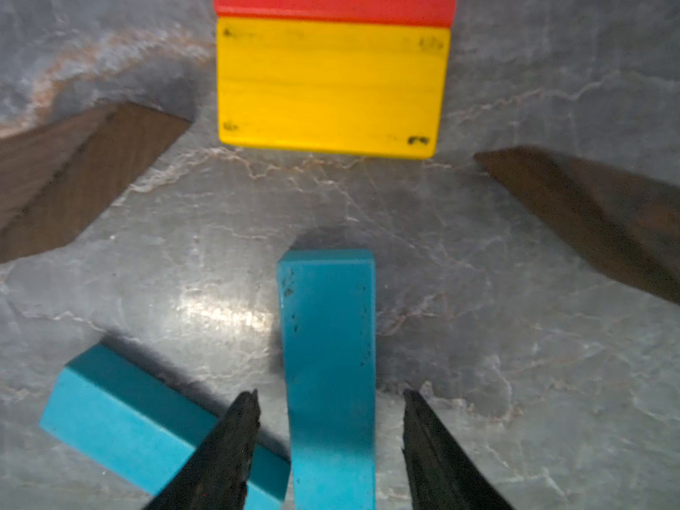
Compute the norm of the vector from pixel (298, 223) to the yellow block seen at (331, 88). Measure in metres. 0.04 metres
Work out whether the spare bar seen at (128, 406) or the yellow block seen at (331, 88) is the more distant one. the spare bar
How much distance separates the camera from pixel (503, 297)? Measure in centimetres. 10 centimetres
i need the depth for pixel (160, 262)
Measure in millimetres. 99 millimetres
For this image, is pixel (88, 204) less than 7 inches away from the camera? yes
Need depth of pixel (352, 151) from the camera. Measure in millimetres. 78 millimetres
